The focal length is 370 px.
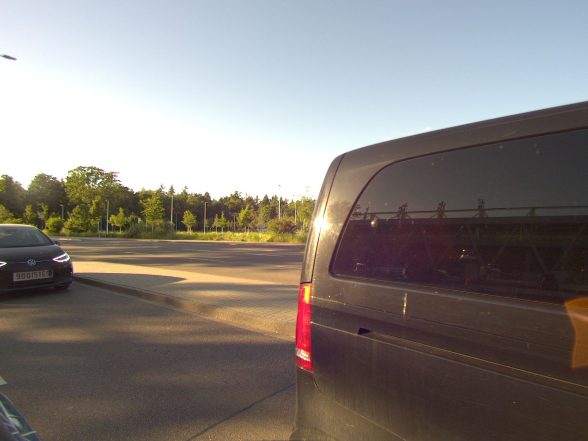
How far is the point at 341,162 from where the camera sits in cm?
165

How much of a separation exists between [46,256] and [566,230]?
30.7 ft

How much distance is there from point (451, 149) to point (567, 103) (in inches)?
13.9

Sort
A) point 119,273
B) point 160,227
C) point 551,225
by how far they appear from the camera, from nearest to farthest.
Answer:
1. point 551,225
2. point 119,273
3. point 160,227

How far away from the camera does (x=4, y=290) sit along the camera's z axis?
24.3 ft

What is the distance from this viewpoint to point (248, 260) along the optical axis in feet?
54.3

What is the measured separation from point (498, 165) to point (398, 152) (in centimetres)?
34

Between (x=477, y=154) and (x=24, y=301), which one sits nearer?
(x=477, y=154)

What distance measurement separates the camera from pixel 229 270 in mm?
12371

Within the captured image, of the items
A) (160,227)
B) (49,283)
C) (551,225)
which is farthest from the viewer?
(160,227)

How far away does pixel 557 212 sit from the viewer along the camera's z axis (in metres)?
1.15

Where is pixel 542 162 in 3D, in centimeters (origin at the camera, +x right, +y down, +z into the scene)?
(77, -17, 115)

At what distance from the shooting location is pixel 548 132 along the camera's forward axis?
1.16 m

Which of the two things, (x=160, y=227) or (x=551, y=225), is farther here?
(x=160, y=227)

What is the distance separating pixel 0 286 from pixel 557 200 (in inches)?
368

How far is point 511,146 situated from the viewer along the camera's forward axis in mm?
1206

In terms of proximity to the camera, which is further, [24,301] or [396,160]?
[24,301]

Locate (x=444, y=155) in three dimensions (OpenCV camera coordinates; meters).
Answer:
(0.56, -0.24, 1.37)

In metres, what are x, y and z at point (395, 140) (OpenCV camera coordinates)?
(0.42, -0.32, 1.52)

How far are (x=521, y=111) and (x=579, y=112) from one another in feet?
0.53

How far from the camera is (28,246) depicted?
8.23 meters

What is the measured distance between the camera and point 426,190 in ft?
4.45

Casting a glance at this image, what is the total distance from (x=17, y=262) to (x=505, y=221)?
9.13 m
